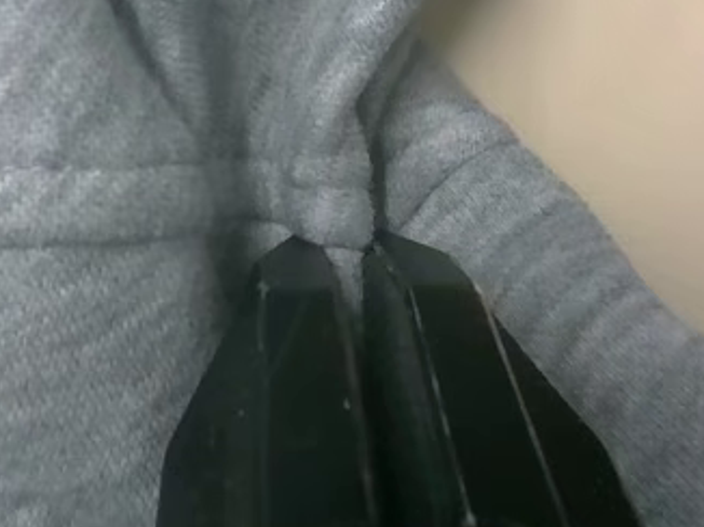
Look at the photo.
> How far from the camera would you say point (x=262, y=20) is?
0.095 m
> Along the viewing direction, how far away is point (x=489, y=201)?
0.111 m
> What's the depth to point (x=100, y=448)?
0.078 m
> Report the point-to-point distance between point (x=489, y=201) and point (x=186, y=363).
0.047 m
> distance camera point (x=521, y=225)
0.110 m
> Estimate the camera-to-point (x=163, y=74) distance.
0.088 m
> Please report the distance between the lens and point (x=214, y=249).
0.090 m
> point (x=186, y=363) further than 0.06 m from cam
yes
